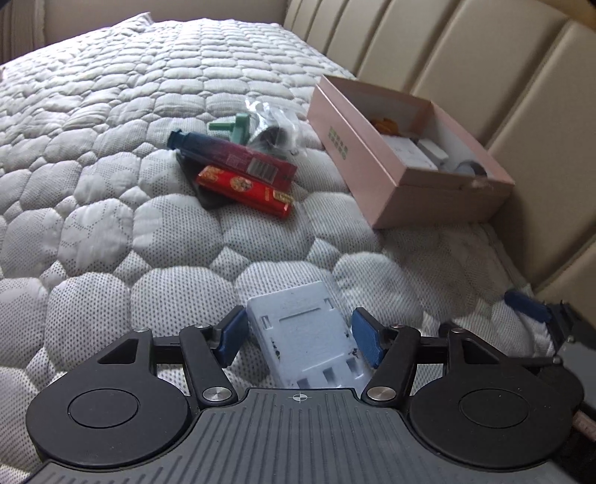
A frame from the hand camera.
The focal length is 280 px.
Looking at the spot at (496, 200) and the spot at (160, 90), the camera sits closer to the spot at (496, 200).
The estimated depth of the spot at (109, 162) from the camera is 21.5 centimeters.
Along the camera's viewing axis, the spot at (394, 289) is 19.7 centimeters out.
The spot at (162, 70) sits 38.6 centimeters from the camera.
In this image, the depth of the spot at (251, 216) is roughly 21.2 centimeters.
